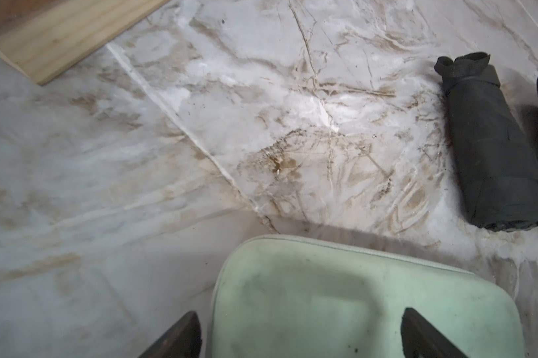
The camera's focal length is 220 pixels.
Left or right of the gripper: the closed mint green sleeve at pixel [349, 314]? right
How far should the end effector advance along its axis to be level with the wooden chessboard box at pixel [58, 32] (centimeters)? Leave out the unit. 8.3
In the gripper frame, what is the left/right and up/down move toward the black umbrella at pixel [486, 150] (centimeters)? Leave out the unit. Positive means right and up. [15.0, 3.7]
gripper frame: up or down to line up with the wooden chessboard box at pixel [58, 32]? up
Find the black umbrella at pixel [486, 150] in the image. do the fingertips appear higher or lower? lower
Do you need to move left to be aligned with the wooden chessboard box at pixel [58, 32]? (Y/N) Y
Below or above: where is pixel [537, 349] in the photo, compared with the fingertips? below
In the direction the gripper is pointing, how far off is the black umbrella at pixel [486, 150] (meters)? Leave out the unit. 0.114
